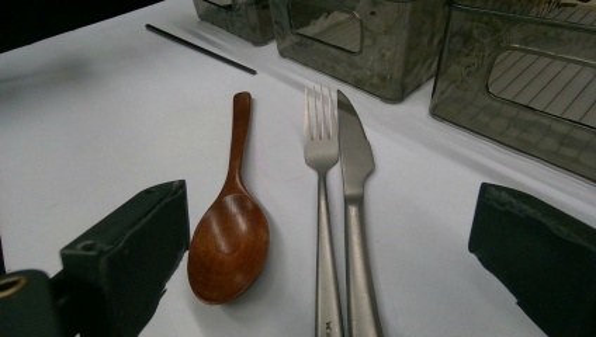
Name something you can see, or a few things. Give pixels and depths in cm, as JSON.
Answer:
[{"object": "spoon", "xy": [228, 233], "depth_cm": 15.8}]

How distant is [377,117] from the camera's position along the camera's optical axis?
8.90 inches

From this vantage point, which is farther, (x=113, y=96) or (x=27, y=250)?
(x=113, y=96)

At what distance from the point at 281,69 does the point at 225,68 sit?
0.205ft

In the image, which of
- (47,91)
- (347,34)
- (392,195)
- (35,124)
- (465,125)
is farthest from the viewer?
(47,91)

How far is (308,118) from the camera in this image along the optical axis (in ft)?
0.772

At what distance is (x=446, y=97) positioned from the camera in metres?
0.202

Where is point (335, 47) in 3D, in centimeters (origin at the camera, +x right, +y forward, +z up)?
(3.0, 24.5, 9.8)

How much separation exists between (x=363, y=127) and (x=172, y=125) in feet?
0.514

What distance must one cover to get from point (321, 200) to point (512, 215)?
0.376 feet

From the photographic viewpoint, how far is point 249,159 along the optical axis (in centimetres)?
21.3

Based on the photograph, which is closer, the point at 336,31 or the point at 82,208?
the point at 82,208

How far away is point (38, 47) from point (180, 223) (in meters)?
0.530

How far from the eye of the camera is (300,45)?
10.99 inches

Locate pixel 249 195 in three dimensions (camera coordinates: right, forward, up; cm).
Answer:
(-2.8, 17.9, -1.6)

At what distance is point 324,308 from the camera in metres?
0.137

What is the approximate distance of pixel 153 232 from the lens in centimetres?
7.2

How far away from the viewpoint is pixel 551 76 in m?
0.233
